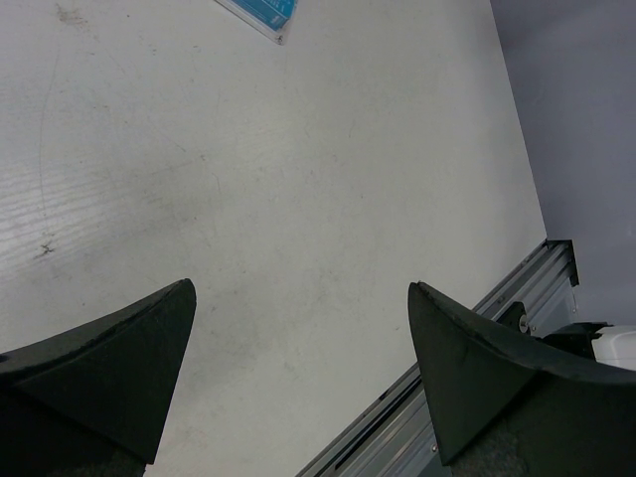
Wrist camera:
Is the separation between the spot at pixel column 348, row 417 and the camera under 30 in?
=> Yep
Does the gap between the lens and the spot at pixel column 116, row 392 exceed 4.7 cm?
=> Yep
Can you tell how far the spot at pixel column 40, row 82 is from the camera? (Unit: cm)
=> Approximately 27.0 cm
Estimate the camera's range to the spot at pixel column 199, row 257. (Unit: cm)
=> Approximately 33.2 cm
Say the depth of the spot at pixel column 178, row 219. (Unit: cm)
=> Approximately 32.3 cm
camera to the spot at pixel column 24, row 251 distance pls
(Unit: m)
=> Approximately 0.262 m
